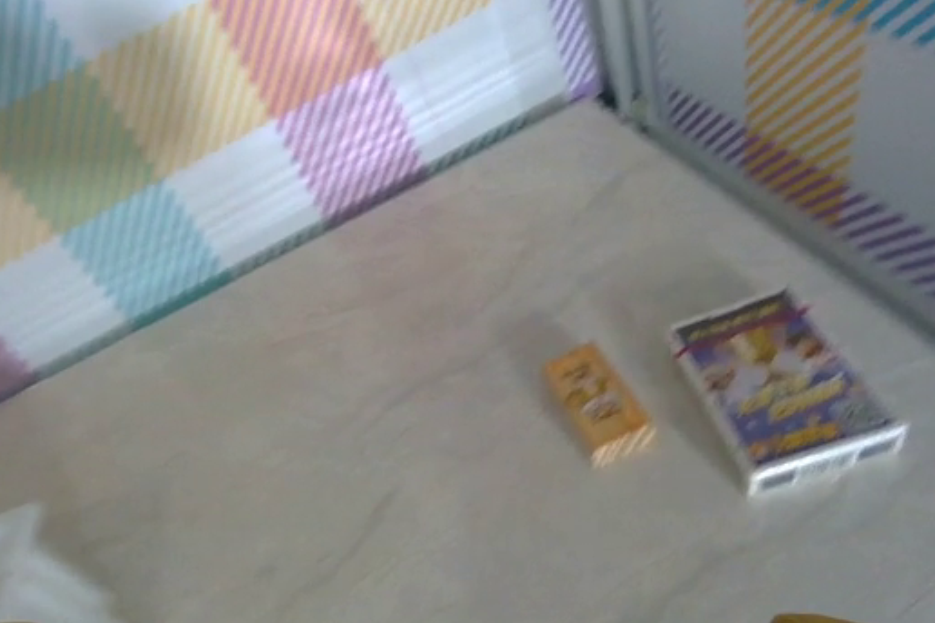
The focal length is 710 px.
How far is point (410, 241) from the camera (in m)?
0.486
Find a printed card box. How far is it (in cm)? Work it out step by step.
Pixel: (789, 388)
Opposite edges: (715, 426), (842, 357)
Span in pixels = sqrt((842 - 715)^2 + (426 - 357)^2) = 145 px
Actual span: about 6.0 cm
Distance from the camera = focal length * actual span / span in pixels = 710 * 6.0 / 145 = 29.4 cm
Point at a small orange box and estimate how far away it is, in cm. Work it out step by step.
Pixel: (600, 401)
Opposite edges: (568, 423), (625, 385)
Span in pixels = sqrt((625 - 568)^2 + (423 - 385)^2) = 69 px
Actual span: about 3.2 cm
Distance from the camera = focal length * actual span / span in pixels = 710 * 3.2 / 69 = 32.9 cm
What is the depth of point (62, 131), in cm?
46.3
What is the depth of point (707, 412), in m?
0.319
